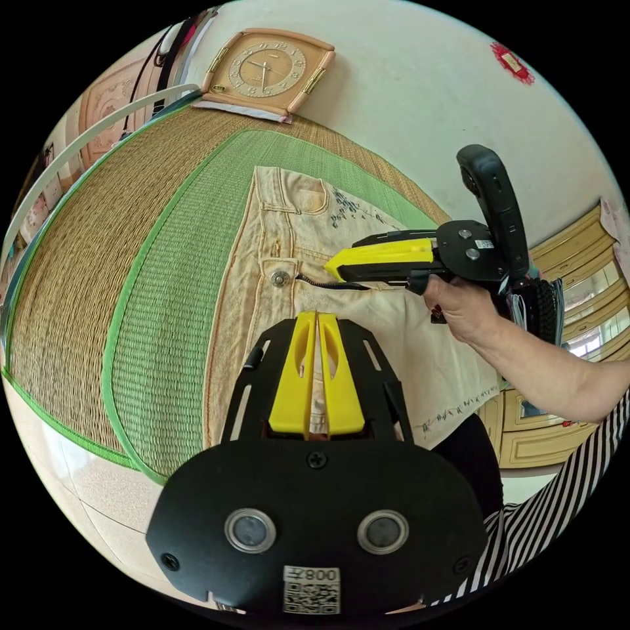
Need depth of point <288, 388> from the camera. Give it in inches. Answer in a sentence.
Seen from the camera, point <288, 388> lies at a depth of 3.0 inches.
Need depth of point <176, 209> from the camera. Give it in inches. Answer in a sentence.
Seen from the camera, point <176, 209> lies at a depth of 8.1 inches.
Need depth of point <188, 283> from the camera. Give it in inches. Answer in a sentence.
Seen from the camera, point <188, 283> lies at a depth of 7.6 inches.
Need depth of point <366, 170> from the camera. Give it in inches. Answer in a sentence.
Seen from the camera, point <366, 170> lies at a depth of 20.7 inches.
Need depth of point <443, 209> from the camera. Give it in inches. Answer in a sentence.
Seen from the camera, point <443, 209> lies at a depth of 35.6 inches.
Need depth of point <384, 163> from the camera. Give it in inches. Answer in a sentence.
Seen from the camera, point <384, 163> lies at a depth of 25.6 inches.
